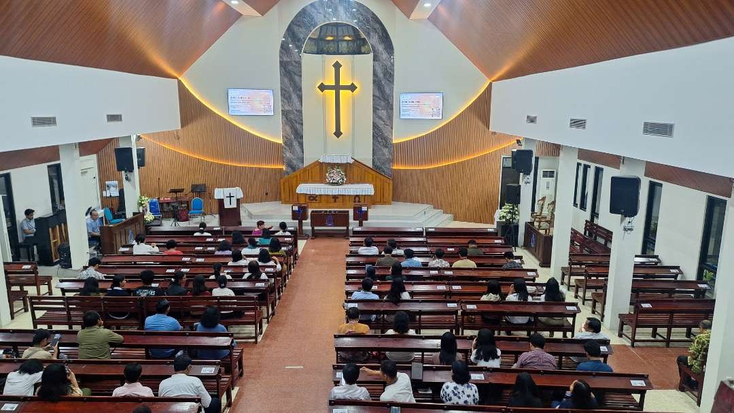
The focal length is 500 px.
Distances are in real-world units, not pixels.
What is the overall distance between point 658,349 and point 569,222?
10.6 feet

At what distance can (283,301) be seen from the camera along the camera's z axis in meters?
9.09

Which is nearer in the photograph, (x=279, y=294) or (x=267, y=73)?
(x=279, y=294)

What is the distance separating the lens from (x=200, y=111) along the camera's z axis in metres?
16.1

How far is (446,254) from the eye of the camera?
1028cm

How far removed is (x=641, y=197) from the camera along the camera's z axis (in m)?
10.1

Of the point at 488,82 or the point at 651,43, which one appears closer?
the point at 651,43

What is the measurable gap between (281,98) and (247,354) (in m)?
11.1

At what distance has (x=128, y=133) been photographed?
11.8m

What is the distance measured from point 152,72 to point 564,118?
1059 centimetres

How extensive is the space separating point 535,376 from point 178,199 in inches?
522

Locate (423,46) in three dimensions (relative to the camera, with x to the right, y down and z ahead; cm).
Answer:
(183, -515, 1608)

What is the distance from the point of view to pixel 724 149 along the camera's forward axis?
5086 mm

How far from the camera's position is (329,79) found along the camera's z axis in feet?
54.3

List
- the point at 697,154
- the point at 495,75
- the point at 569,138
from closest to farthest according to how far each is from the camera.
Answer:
the point at 697,154 < the point at 569,138 < the point at 495,75

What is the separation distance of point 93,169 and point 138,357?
982 cm

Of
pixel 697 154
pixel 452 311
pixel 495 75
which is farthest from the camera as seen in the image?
pixel 495 75

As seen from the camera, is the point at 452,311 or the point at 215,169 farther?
the point at 215,169

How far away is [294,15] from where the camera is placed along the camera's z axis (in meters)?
16.0

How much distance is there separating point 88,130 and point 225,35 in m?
7.29

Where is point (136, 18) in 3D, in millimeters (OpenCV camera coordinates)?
(-4717, -3846, 10219)

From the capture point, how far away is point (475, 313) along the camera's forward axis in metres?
6.73

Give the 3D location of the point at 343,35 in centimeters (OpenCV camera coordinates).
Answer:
(-80, -583, 1697)
